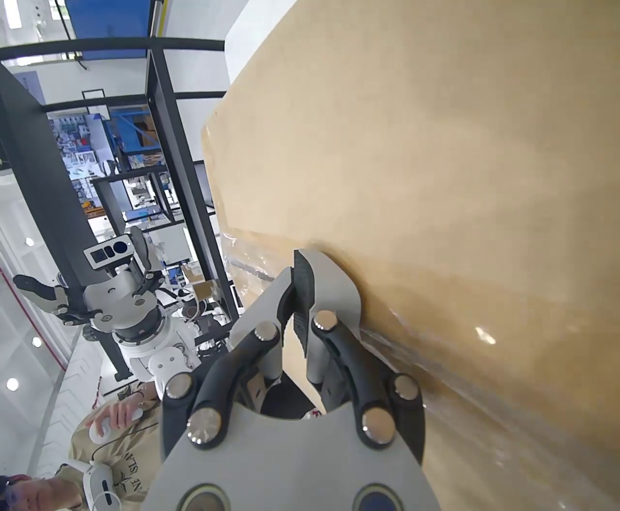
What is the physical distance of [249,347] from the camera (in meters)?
0.08

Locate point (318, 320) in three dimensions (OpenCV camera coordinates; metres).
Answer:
(0.005, 0.023, 0.082)

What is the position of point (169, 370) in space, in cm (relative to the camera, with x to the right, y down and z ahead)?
(-20.7, 17.7, 35.6)

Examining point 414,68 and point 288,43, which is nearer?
point 414,68

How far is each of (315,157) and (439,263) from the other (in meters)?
0.06

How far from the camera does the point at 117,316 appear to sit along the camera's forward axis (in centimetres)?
27.3

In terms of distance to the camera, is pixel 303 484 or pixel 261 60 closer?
pixel 303 484

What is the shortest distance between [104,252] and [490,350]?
0.42m

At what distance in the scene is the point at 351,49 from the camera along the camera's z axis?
2.94 inches

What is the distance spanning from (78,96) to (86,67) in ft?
1.26

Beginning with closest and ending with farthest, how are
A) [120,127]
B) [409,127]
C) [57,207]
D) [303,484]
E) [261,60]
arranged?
[303,484] < [409,127] < [261,60] < [57,207] < [120,127]

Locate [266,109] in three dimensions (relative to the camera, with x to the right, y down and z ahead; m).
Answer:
(-0.018, -0.071, 0.111)

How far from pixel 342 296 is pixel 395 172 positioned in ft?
0.16

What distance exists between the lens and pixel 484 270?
0.213 feet

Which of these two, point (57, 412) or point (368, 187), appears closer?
point (368, 187)

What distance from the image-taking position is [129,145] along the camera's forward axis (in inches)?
115.08

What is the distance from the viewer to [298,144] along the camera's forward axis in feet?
0.33

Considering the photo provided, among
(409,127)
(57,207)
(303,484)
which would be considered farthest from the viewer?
(57,207)

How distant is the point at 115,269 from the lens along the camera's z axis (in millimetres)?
334

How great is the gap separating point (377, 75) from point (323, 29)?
0.03 metres

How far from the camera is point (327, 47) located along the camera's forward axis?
0.263ft

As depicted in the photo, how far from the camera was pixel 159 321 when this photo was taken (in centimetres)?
32.9

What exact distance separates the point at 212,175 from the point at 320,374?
0.20m
